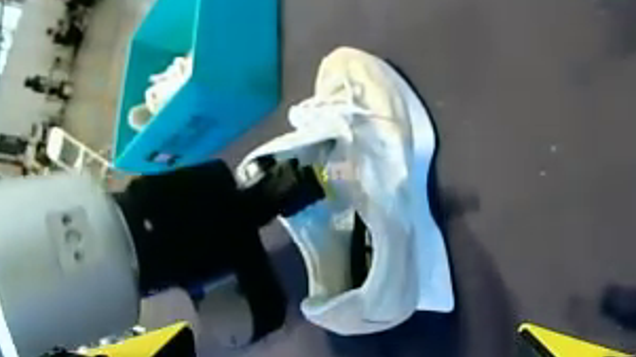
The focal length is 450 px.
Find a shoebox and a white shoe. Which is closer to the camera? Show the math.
Shoebox: pixel (216, 11), depth ≈ 56.9 cm
White shoe: pixel (362, 132), depth ≈ 37.3 cm
Comparison: 37.3 < 56.9
Answer: white shoe
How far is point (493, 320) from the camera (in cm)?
33.3
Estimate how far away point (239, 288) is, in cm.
24.2
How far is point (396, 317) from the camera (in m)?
0.335
